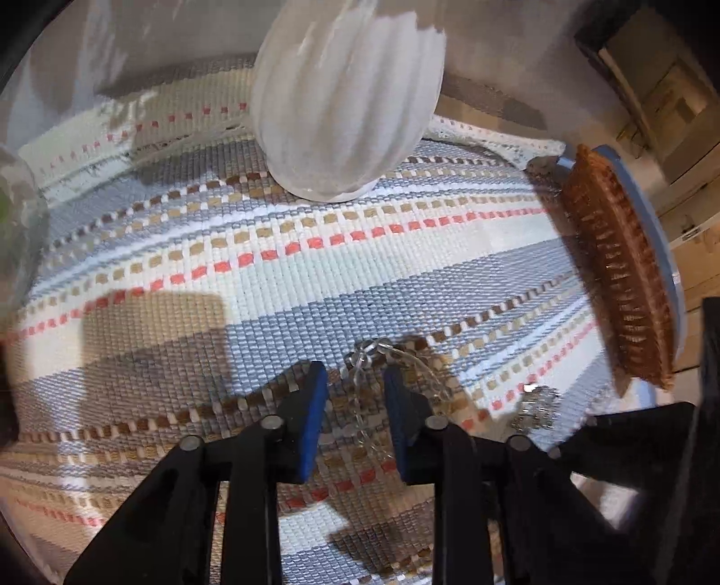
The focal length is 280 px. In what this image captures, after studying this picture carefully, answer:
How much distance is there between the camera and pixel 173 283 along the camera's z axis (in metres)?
0.121

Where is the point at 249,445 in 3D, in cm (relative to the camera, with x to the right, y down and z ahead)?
(-3.1, 4.2, 6.7)

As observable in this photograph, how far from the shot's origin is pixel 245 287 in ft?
0.431

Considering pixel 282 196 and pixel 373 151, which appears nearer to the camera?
pixel 373 151

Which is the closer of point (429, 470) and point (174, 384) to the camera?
point (429, 470)

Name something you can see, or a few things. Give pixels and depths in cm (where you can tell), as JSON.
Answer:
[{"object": "clear bead chain", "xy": [360, 356]}, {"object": "white ribbed vase", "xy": [347, 104], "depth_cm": 8.3}]

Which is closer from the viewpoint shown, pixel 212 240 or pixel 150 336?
pixel 150 336

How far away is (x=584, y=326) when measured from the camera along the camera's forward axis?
0.196 m

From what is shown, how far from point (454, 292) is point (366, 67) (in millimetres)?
132

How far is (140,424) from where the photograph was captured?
0.096 m

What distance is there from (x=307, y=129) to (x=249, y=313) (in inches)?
3.48

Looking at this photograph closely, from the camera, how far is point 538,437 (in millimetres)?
149

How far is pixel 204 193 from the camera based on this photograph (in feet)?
0.456

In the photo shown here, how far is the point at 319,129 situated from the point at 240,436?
0.368 feet

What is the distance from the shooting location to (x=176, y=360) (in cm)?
11.2

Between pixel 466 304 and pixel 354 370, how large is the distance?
0.082m

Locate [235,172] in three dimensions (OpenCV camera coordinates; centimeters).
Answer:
(-7.6, -7.9, 14.8)

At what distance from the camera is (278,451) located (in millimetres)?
71
